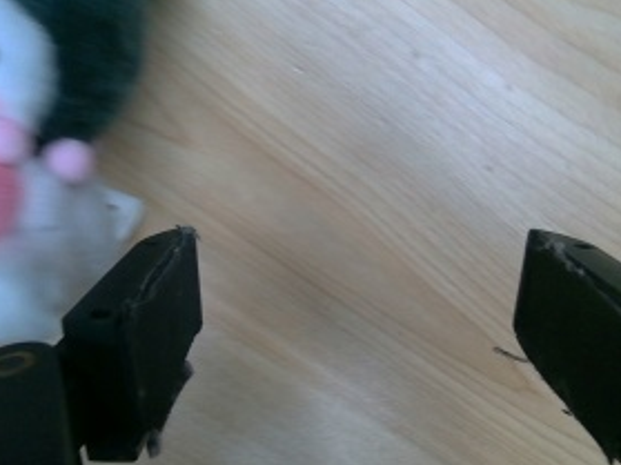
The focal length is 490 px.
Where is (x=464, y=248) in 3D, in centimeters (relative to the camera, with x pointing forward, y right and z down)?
(16.1, 5.1, 0.5)

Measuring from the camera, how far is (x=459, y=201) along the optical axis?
0.521 feet

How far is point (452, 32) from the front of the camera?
0.499 ft

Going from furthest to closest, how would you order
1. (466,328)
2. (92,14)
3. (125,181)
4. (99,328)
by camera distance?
(466,328), (125,181), (92,14), (99,328)

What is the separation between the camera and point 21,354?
66 millimetres

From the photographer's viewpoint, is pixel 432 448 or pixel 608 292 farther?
pixel 432 448

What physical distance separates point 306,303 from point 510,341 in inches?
2.92

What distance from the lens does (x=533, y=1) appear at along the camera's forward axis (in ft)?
0.507

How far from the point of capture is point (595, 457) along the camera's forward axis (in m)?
0.178

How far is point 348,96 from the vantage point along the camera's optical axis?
0.491 feet

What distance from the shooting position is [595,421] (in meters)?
0.075

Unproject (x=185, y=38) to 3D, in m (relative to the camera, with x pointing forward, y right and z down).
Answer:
(0.141, -0.036, -0.056)

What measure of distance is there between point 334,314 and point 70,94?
0.320 feet

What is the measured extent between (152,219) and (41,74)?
0.056 metres

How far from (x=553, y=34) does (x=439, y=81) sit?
4.2 centimetres

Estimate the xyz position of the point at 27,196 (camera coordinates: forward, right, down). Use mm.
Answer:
(102, -59, -7)

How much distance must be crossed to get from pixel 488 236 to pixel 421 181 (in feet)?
0.100

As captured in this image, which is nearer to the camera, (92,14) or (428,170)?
(92,14)

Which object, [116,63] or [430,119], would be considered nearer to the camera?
[116,63]

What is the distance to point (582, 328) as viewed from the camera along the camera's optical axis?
7.8 centimetres

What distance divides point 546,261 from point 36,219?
0.103 m

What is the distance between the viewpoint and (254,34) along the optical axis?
0.144m

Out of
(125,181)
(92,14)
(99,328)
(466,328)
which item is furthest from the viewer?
(466,328)
